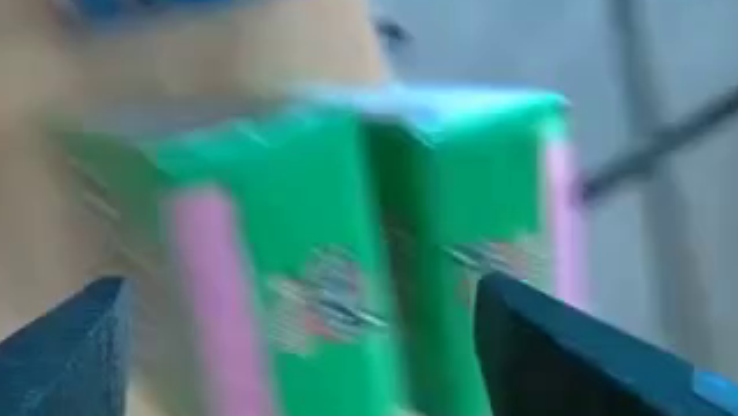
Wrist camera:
The spot at x=364, y=310 to the spot at x=251, y=361, how far (millimetres)? Digits only.
28
Length of the straight line joining the spot at x=436, y=278 and the spot at x=718, y=414 (millimetres)? Digits only.
93
Is the spot at x=486, y=158 less than 80mm from the camera? Answer yes or no.
No
The spot at x=540, y=299 from the spot at x=486, y=158, distance (millimetres)? Digits only.
67
Is the spot at x=369, y=387 more distant from the camera than 200mm? Answer yes or no.
No
Can you tell how far the spot at x=540, y=299 is from the camera (millimetres)? Digits only.
99
